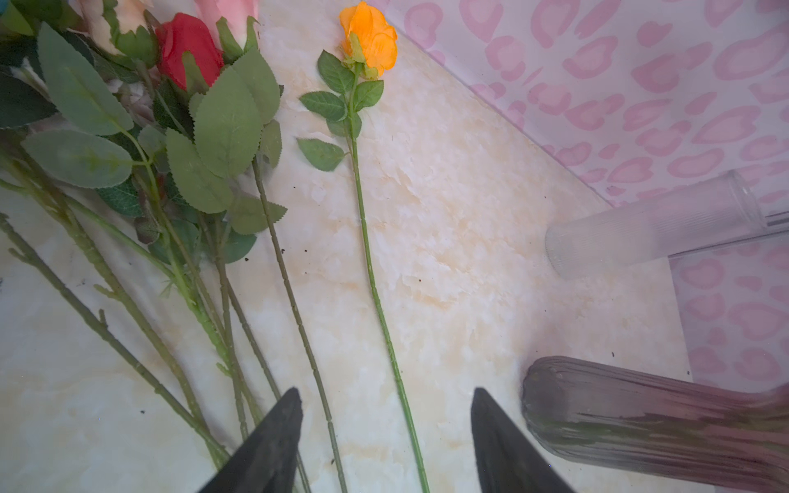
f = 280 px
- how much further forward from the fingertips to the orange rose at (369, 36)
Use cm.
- 31.6 centimetres
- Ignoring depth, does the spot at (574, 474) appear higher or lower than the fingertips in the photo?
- lower
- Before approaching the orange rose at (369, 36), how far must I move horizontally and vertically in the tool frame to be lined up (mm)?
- 12 millimetres to the left, 146 millimetres up
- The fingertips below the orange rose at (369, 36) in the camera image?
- yes
